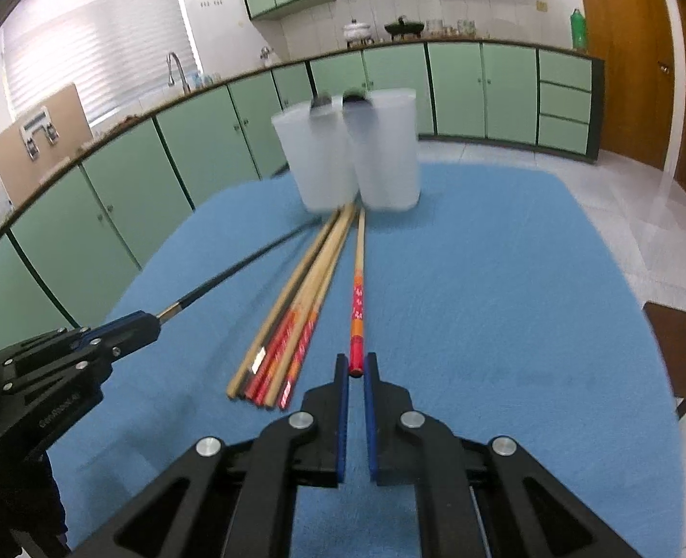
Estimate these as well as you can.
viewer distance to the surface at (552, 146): 1.459 m.
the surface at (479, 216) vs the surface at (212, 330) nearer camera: The surface at (212, 330).
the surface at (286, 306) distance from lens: 0.249 m.
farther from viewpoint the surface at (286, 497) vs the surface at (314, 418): The surface at (314, 418).
